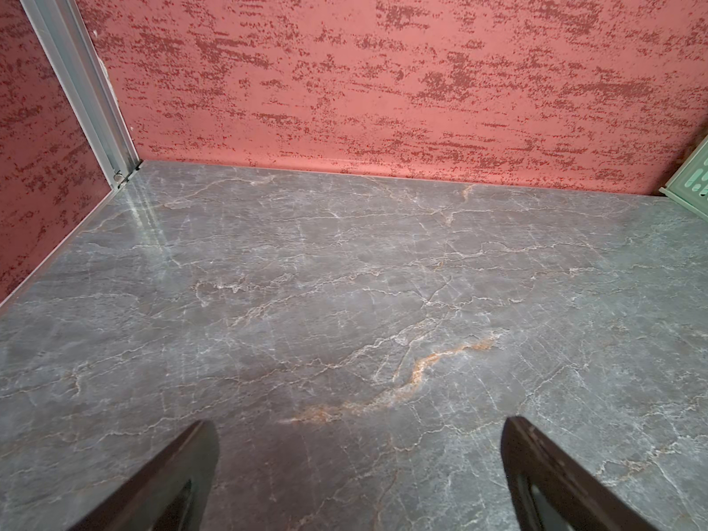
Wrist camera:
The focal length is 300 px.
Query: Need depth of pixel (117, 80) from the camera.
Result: Approx. 37.4 cm
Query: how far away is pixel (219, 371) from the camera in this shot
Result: Approx. 21.1 cm
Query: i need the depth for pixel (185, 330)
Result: Approx. 23.2 cm
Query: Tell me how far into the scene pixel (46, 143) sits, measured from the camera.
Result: Approx. 33.1 cm
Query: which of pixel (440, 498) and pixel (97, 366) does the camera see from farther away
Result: Pixel (97, 366)
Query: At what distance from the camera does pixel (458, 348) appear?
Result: Approx. 24.0 cm
